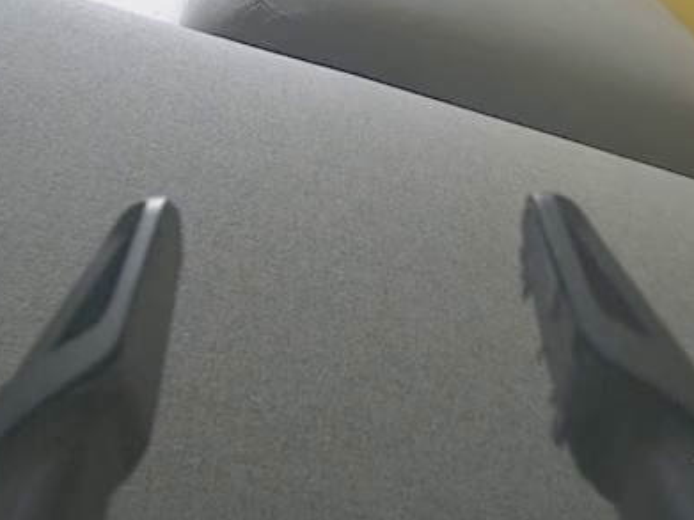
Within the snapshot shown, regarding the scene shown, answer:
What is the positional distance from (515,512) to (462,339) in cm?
7.1

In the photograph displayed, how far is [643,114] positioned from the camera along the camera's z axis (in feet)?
2.453

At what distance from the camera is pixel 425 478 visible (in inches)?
10.84

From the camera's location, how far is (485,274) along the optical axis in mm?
367

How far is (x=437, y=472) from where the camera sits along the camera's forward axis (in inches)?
10.95

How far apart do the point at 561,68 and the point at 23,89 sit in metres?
0.493

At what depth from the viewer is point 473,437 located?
0.294 metres

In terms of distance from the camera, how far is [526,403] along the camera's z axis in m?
0.314

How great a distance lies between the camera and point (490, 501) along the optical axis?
0.276 meters

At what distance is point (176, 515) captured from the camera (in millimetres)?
239

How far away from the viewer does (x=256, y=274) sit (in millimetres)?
320

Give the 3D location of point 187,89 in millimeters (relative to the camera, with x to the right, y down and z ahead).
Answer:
(-78, -84, 419)

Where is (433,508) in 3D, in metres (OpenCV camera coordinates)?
(0.026, 0.073, 0.268)

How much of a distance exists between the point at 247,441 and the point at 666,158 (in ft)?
1.954

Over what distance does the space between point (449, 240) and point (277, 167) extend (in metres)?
0.082

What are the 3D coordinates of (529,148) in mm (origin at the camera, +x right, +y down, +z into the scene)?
(108, -66, 507)

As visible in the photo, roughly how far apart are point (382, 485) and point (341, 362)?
4.6 cm
